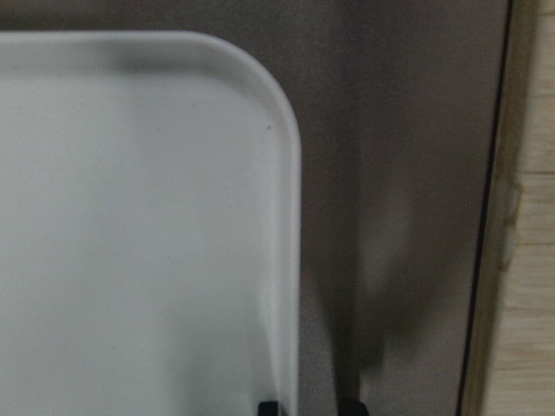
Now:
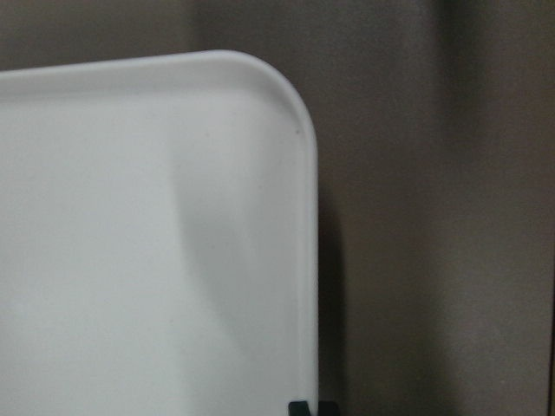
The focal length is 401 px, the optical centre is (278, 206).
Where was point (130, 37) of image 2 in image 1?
out of view
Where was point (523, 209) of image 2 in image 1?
[443, 183]
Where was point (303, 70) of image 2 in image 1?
out of view
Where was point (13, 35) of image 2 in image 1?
out of view
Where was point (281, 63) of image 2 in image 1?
out of view
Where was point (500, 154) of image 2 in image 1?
[419, 102]
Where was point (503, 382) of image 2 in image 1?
out of view
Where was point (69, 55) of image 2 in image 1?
out of view
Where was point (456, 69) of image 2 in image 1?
out of view
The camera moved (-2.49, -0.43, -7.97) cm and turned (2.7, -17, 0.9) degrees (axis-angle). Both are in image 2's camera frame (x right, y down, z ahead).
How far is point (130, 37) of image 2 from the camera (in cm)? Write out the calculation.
Same point in image 1: out of view, so can't triangulate
Depth by eye ~ 23.1 cm
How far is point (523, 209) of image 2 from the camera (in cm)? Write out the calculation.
Same point in image 1: (443, 183)
Lens distortion: small
Without the rotation = (443, 183) rotated by (-2.7, 17, -0.9) degrees = (606, 195)
Disparity in x = 606 - 523 = 83 px
Pixels from centre = 606 - 278 = 328 px
Depth = (focal length * move right - pixels from centre * move ahead) / disparity = (401 * (-2.49) - 328 * (-7.97)) / 83 = (-998.49 - (-2614.16)) / 83 = 1615.67 / 83 = 19.5 cm
